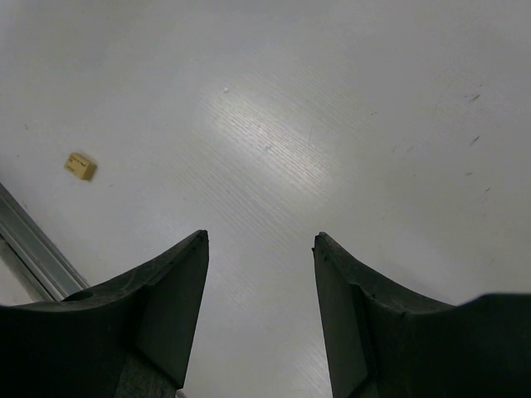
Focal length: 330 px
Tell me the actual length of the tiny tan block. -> 1.4 inches
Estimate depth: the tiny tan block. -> 15.0 inches
